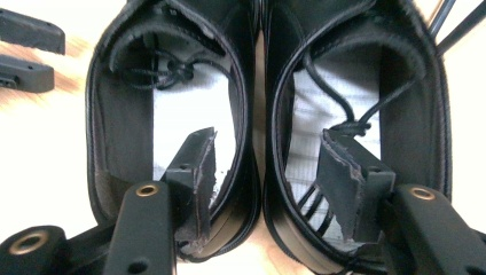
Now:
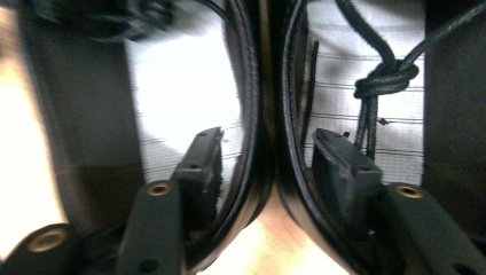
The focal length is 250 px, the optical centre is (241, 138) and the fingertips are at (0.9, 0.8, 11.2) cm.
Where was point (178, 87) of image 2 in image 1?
[186, 127]
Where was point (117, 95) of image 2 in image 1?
[140, 128]
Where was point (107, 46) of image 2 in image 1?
[140, 91]
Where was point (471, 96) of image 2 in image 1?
[411, 148]
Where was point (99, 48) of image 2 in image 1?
[135, 93]
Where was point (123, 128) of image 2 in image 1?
[141, 155]
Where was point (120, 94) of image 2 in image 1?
[142, 128]
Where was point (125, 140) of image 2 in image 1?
[141, 164]
